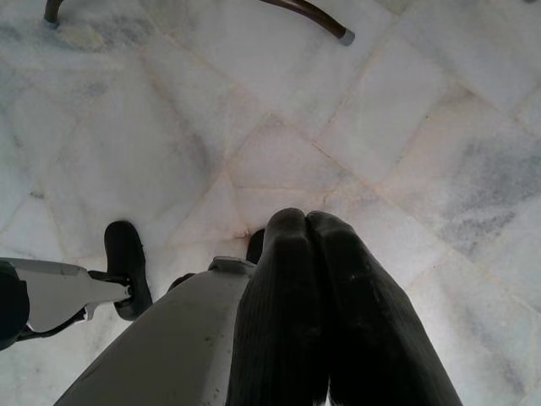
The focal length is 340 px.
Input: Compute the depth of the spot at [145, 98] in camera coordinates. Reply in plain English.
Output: I'd estimate 69.4cm.
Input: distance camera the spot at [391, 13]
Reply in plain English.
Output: 64.9cm or so.
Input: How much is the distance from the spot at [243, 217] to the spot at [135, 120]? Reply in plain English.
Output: That's roughly 30.1cm.
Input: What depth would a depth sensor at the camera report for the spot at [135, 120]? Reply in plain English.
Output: I'd say 69.4cm.
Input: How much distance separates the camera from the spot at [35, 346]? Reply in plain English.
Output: Roughly 69.3cm.
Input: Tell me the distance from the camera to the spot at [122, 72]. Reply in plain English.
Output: Looks like 70.2cm.
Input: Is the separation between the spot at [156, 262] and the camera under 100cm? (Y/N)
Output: Y
